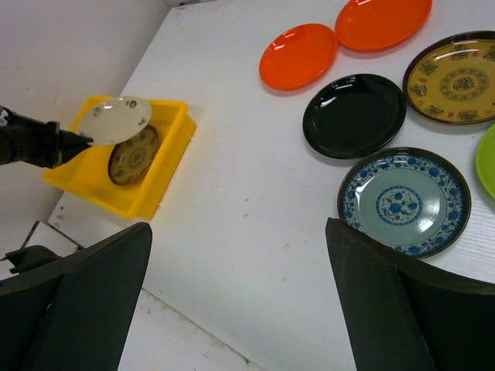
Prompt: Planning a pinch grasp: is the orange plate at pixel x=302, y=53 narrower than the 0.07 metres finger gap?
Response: no

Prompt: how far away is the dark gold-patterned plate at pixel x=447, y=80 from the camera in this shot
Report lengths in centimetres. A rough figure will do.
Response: I'd say 42 centimetres.

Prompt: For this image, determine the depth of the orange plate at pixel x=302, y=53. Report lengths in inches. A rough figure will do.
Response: Around 22 inches.

